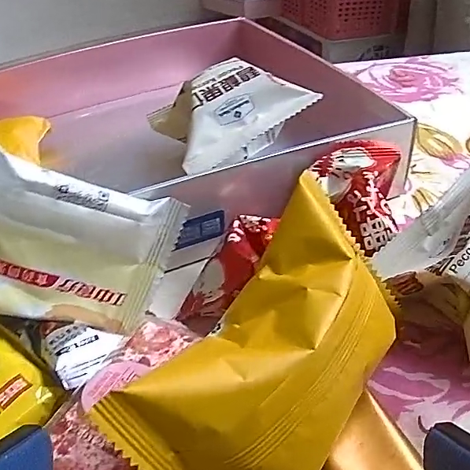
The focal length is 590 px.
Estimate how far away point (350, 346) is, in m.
0.173
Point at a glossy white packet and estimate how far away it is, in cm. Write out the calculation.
Position in the image: (38, 242)
Edge pixels: (37, 319), (80, 180)
Size in pixels = sqrt((80 - 37)^2 + (319 - 180)^2) = 145 px
Real size ≈ 5.5 cm
Depth = focal length * real size / size in pixels = 590 * 5.5 / 145 = 22.4 cm
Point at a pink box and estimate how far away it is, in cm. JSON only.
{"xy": [95, 97], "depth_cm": 38.6}
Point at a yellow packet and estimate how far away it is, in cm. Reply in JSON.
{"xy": [235, 423], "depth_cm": 14.7}
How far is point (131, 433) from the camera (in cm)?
14.1
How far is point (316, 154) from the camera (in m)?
0.258
